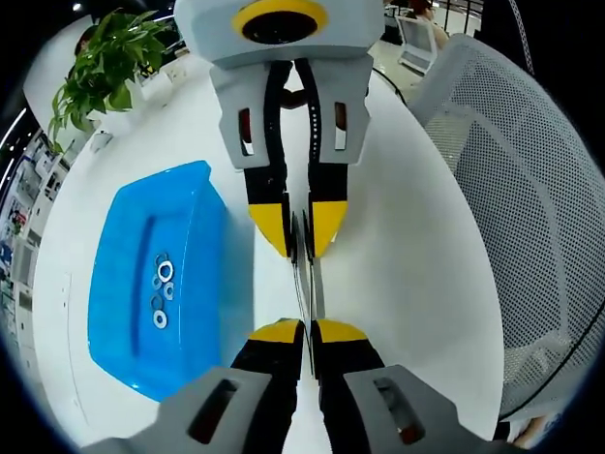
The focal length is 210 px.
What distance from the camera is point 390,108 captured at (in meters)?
0.234

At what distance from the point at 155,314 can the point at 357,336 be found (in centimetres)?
16.1

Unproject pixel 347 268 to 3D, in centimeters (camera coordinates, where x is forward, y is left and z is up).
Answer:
(14.3, -3.2, -3.0)

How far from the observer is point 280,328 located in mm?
97

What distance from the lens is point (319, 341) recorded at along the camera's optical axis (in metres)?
0.082

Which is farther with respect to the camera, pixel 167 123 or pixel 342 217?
pixel 167 123

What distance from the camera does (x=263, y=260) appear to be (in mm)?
152

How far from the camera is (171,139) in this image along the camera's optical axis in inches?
10.05

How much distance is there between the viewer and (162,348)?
119 millimetres

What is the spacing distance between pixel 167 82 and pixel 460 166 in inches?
34.78

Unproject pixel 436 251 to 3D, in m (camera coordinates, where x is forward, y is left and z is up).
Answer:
(0.140, -0.108, -0.020)

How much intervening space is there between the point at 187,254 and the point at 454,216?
0.214 meters

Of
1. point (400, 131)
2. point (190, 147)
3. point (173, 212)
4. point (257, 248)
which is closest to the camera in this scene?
point (257, 248)

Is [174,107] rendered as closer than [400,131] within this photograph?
No

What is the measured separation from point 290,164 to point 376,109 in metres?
0.153

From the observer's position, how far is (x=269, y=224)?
4.91 inches

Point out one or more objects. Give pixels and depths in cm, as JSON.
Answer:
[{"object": "tweezers", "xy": [312, 296], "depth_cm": 13.6}]

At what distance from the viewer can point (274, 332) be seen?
0.300 feet
